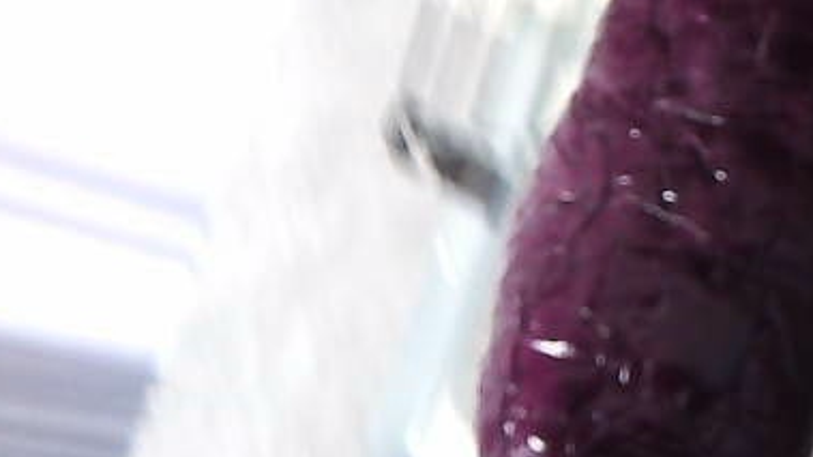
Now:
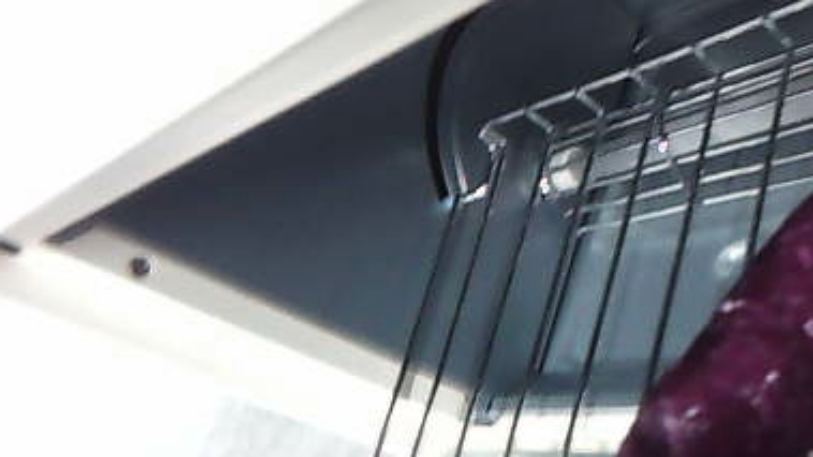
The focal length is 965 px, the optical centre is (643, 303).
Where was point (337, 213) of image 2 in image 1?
out of view
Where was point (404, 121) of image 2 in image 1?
out of view
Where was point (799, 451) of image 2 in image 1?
moved
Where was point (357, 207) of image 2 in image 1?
out of view
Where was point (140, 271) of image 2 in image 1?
out of view
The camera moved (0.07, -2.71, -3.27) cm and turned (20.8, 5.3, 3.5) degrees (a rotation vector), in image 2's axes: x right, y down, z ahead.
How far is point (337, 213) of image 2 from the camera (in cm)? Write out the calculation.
Match in image 1: out of view, so can't triangulate
Depth by eye ≈ 30.9 cm
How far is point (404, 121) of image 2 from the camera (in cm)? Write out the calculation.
Match in image 1: out of view, so can't triangulate
Depth by eye ≈ 32.8 cm
